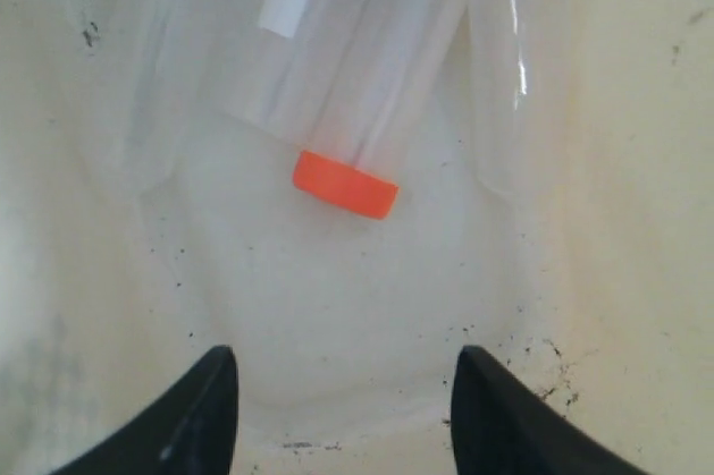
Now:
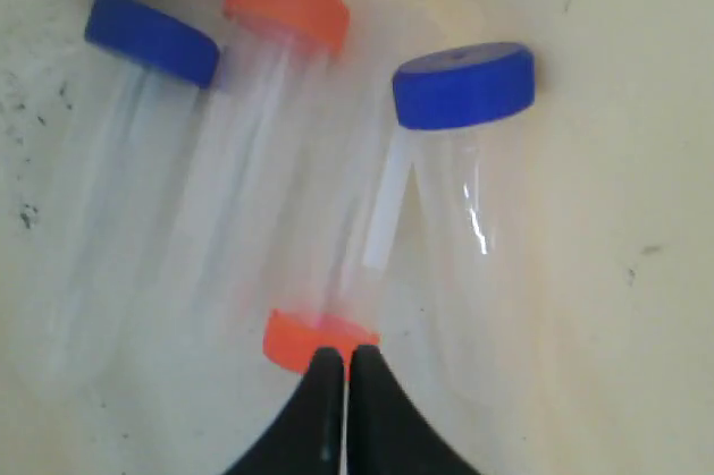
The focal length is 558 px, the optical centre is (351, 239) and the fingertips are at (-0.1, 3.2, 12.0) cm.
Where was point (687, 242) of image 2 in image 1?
out of view
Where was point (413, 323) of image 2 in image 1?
[451, 154]
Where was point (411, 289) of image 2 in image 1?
[451, 121]
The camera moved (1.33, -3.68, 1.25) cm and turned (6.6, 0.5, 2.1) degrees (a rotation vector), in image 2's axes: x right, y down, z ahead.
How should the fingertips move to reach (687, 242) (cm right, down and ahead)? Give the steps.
Same point in image 1: out of view, so can't triangulate
Depth: about 19.6 cm
Right of the camera = (x - centre x) * depth / focal length = (687 - 351) * 19.6 / 558 = 11.8 cm
Down from the camera = (y - centre y) * depth / focal length = (242 - 239) * 19.6 / 558 = 0.1 cm
From the fingertips = (right, down, depth) - fingertips = (11.8, 0.1, 19.6) - (-0.1, 3.2, 12.0) = (11.9, -3.1, 7.6) cm
Would the fingertips close on that exact spot? no
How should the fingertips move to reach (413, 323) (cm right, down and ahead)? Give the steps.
Same point in image 1: (451, 154)
Lens distortion: small
Without the rotation = (451, 154) rotated by (-6.6, -0.5, -2.1) degrees = (443, 216)
Parallax in y = 216 - 323 = -107 px
Pixels from centre = 216 - 239 = -23 px
Depth = (focal length * move down - pixels from centre * move ahead) / parallax = (558 * (-3.68) - (-23) * 1.25) / (-107) = (-2053.44 - (-28.75)) / (-107) = -2024.69 / (-107) = 18.9 cm
Right of the camera = (x - centre x) * depth / focal length = (413 - 351) * 18.9 / 558 = 2.1 cm
Down from the camera = (y - centre y) * depth / focal length = (323 - 239) * 18.9 / 558 = 2.8 cm
From the fingertips = (right, down, depth) - fingertips = (2.1, 2.8, 18.9) - (-0.1, 3.2, 12.0) = (2.2, -0.4, 6.9) cm
Would the fingertips close on that exact spot? no
